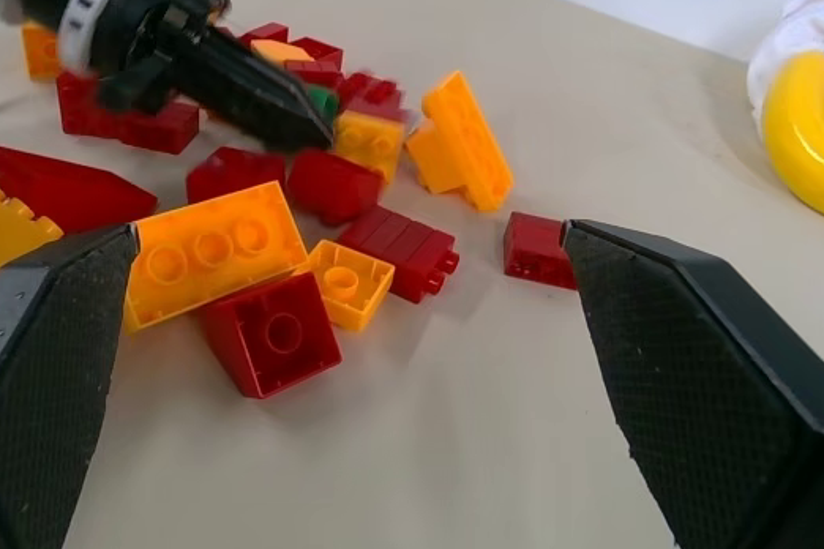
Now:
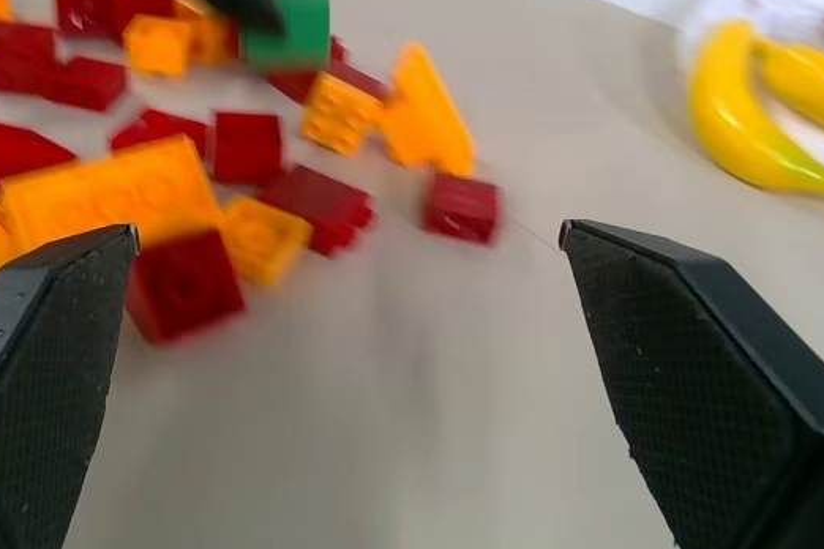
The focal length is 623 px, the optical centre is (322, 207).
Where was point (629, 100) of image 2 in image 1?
[699, 135]
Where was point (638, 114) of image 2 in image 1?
[710, 150]
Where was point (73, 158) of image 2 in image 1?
[155, 200]
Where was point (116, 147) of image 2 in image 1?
[195, 188]
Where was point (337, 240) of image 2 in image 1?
[425, 286]
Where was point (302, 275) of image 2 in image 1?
[392, 322]
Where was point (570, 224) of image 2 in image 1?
on the gripper
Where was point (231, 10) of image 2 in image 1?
moved
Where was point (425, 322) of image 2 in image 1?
[521, 372]
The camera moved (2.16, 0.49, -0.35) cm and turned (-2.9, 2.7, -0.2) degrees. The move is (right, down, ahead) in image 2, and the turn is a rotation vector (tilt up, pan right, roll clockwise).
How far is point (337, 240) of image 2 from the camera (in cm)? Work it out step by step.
In image 1: (425, 286)
Lens distortion: small
Without the rotation = (425, 286) rotated by (2.9, -2.7, 0.2) degrees = (394, 254)
Parallax in x = 394 - 337 = 57 px
Pixels from centre = 394 - 322 = 72 px
Depth = (focal length * move right - pixels from centre * move ahead) / parallax = (623 * 2.16 - 72 * (-0.35)) / 57 = (1345.68 - (-25.2)) / 57 = 1370.88 / 57 = 24.1 cm
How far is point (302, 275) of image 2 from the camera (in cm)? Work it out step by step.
In image 1: (392, 322)
Lens distortion: small
Without the rotation = (392, 322) rotated by (2.9, -2.7, 0.2) degrees = (362, 289)
Parallax in x = 362 - 302 = 60 px
Pixels from centre = 362 - 322 = 40 px
Depth = (focal length * move right - pixels from centre * move ahead) / parallax = (623 * 2.16 - 40 * (-0.35)) / 60 = (1345.68 - (-14)) / 60 = 1359.68 / 60 = 22.7 cm
